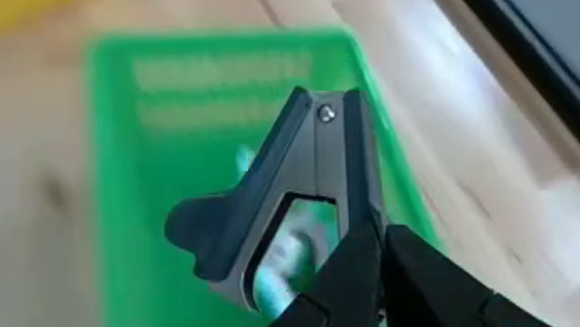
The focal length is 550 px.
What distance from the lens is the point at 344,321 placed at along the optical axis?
0.07 metres

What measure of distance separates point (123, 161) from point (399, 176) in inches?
4.24

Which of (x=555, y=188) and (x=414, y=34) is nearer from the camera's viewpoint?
(x=555, y=188)

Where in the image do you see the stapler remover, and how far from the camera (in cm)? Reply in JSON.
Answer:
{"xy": [294, 200], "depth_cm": 14.4}

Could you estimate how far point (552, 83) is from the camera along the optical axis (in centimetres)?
32.5

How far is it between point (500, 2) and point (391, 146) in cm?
18.7

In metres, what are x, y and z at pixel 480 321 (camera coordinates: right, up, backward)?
(0.024, -0.020, -0.066)

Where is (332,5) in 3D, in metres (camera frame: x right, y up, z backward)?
(0.027, 0.098, -0.340)

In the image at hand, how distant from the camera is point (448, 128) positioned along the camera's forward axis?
0.992 ft

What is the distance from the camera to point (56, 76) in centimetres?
27.3

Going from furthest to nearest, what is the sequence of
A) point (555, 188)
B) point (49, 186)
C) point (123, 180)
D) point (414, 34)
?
1. point (414, 34)
2. point (555, 188)
3. point (49, 186)
4. point (123, 180)

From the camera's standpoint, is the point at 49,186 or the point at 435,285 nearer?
the point at 435,285

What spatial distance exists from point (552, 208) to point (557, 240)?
19 mm

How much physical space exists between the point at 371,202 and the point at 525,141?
8.48 inches

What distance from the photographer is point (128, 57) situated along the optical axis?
0.22 metres

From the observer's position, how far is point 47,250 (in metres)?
0.23

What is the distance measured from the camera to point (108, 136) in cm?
19.8

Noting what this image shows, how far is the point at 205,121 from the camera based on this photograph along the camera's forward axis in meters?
0.26
